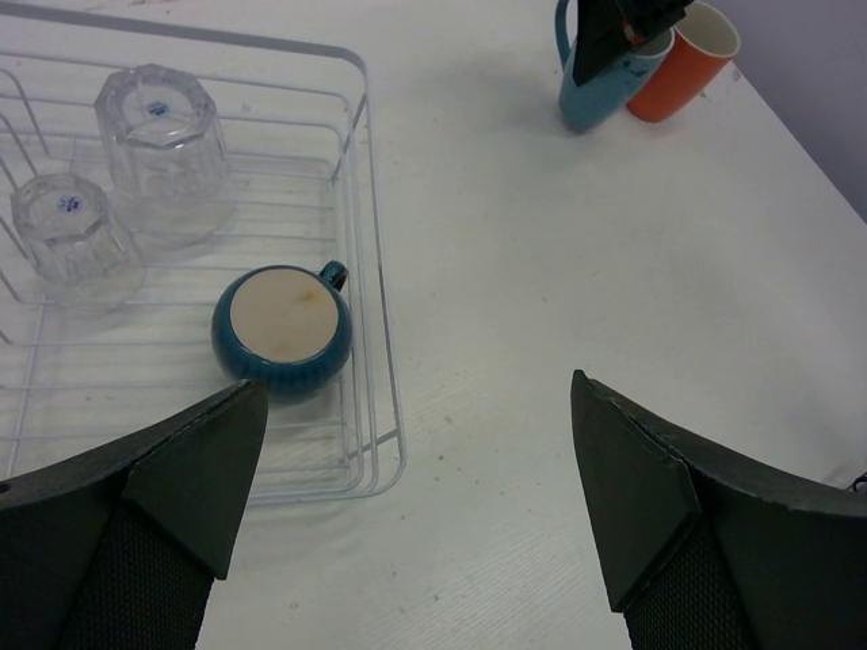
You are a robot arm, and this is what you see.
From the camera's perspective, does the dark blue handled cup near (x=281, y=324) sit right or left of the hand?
Left
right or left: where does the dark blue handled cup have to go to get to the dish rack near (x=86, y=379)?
Left
